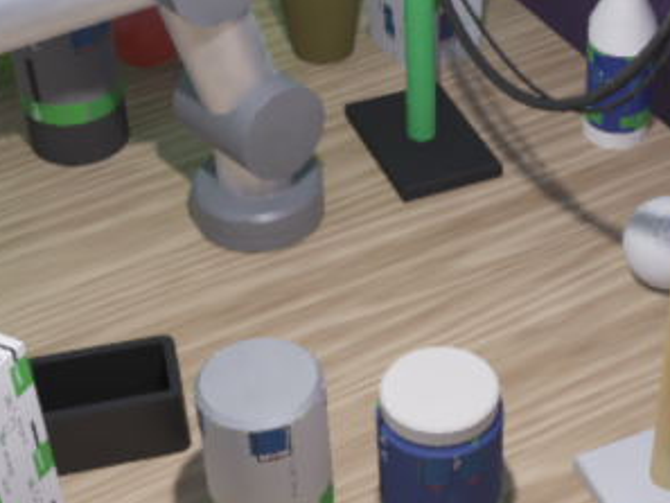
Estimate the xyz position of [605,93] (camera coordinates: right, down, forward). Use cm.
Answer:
(15.6, -9.2, 87.1)

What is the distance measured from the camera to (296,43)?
1326mm

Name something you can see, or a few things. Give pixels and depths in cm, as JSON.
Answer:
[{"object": "jar", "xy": [441, 445], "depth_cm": 86.5}]

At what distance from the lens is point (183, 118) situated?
112.1 cm

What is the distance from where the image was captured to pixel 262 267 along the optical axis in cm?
113.2

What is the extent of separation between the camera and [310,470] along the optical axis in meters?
0.902

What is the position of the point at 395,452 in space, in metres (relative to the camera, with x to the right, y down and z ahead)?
(0.035, 0.115, 0.880)

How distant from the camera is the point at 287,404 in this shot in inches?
34.33

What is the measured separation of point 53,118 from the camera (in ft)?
3.961

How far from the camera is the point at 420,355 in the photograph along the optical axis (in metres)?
0.904

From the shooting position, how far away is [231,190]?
1.137 m
